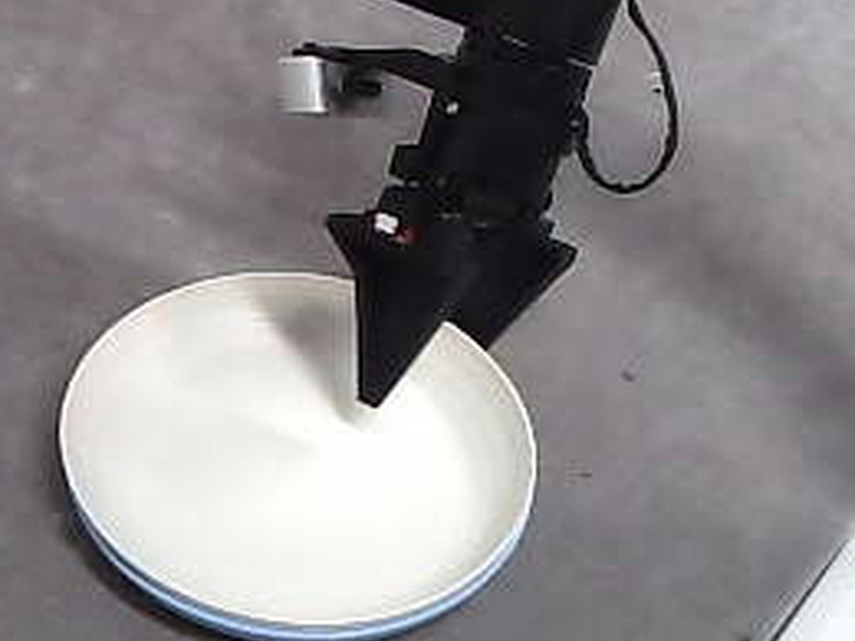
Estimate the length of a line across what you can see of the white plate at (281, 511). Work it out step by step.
Real size ≈ 20.0 cm
Edges: (64, 458), (534, 458)
Size in pixels = 534 - 64 = 470 px
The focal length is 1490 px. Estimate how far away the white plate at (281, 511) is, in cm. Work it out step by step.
Distance = focal length · real size / size in pixels = 1490 · 20.0 / 470 = 63.4 cm
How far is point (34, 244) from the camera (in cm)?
74.1
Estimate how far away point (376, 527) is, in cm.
63.0
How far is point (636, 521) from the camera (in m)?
0.66
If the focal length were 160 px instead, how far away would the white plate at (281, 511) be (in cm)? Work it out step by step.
Distance = focal length · real size / size in pixels = 160 · 20.0 / 470 = 6.8 cm
